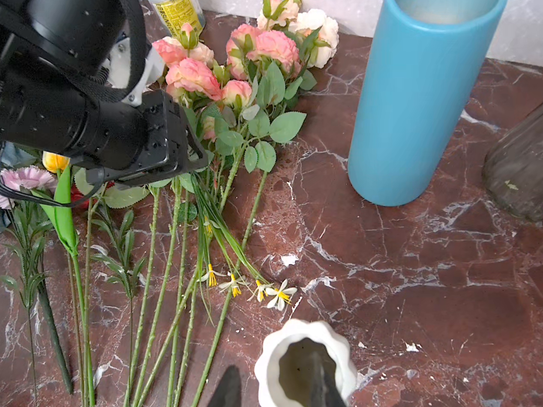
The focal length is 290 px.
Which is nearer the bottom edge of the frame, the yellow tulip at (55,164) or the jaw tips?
the jaw tips

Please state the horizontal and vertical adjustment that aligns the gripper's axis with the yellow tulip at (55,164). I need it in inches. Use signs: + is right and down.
[-11.9, +1.3]

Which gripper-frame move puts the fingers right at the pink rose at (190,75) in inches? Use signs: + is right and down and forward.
[-4.6, -2.7, +14.4]

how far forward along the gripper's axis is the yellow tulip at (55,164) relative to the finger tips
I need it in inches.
12.6

